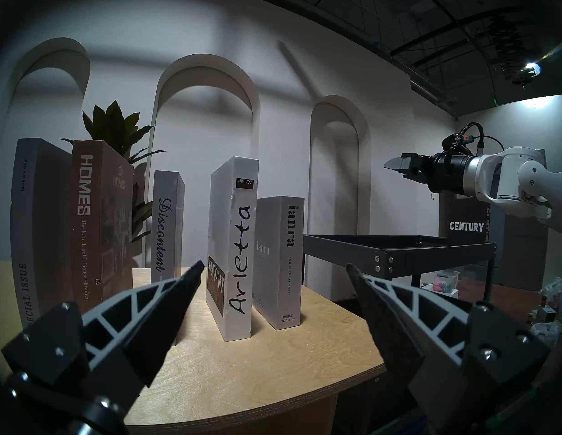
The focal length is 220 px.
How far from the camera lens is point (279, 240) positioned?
357mm

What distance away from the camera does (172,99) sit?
1626 millimetres

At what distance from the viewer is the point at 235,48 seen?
1.65 m

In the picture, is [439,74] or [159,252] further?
[439,74]

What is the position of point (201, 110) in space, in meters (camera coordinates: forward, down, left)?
(1.729, -0.881, 0.652)

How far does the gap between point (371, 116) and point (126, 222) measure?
8.519 ft

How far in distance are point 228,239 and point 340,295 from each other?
229.4 cm

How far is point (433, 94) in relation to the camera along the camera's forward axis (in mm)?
3191

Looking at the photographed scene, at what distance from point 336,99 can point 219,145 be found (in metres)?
1.30

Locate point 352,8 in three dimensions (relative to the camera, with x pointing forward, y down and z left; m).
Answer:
(3.266, -3.744, -1.295)

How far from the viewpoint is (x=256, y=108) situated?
1817 millimetres

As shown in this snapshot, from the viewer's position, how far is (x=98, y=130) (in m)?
1.01

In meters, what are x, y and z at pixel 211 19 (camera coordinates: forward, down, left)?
(1.546, -1.640, 0.570)

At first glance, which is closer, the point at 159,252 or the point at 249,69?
the point at 159,252

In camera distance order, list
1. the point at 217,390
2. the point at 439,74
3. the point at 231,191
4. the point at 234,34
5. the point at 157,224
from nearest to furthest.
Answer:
the point at 217,390, the point at 157,224, the point at 231,191, the point at 234,34, the point at 439,74

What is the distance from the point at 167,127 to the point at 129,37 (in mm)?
746

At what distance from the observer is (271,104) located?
1798mm

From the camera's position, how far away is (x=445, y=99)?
325.5 centimetres

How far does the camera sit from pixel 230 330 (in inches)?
12.31

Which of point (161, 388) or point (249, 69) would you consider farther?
point (249, 69)

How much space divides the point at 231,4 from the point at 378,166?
2142mm

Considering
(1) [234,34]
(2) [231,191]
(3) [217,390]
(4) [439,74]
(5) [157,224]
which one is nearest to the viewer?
(3) [217,390]

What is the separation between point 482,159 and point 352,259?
32.5 cm
